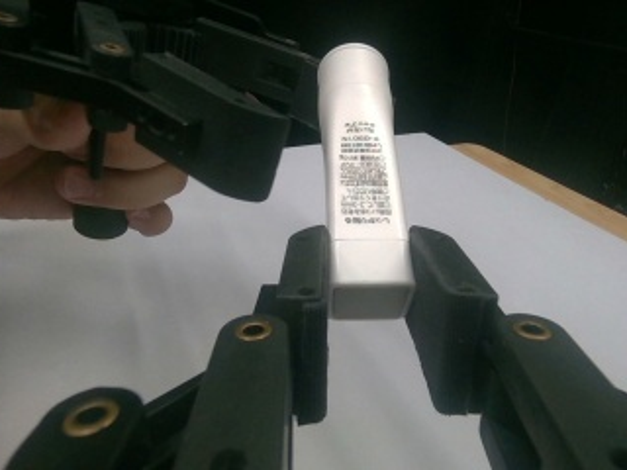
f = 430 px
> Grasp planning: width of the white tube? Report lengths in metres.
0.016 m
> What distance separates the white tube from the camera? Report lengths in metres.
0.081 m
